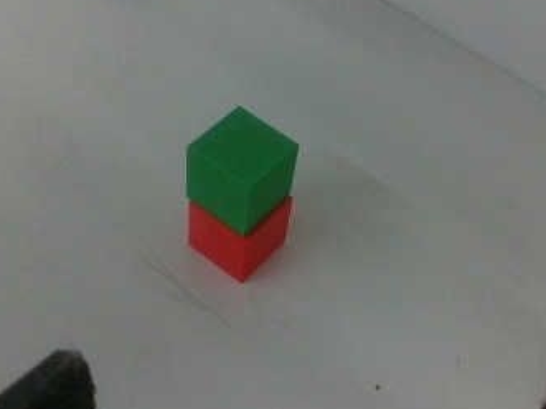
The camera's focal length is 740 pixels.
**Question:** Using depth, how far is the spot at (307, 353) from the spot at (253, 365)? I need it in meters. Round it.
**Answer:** 0.04 m

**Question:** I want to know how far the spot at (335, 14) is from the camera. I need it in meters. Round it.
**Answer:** 0.74 m

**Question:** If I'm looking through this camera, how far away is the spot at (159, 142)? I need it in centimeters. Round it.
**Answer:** 61 cm

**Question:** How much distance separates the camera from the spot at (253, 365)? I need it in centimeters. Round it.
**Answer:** 50 cm

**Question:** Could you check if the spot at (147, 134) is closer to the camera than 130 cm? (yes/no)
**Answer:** yes

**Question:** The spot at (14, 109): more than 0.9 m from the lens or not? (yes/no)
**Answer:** no

